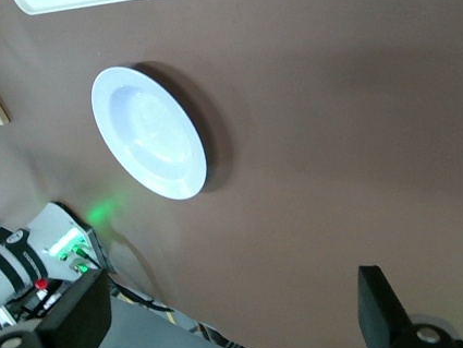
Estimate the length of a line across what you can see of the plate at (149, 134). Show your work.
Physical size ≈ 21.7 cm
Opposite edges: (97, 76), (200, 189)
Size in pixels = √((200 - 97)² + (189 - 76)²) = 153 px
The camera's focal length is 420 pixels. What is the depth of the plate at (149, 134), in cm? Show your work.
Depth = focal length × physical size / size in pixels = 420 × 21.7 / 153 = 59.6 cm
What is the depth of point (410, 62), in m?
0.38
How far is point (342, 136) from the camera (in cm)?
45.8
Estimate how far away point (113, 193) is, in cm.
84.4
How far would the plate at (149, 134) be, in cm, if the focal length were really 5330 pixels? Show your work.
Depth = focal length × physical size / size in pixels = 5330 × 21.7 / 153 = 756.0 cm
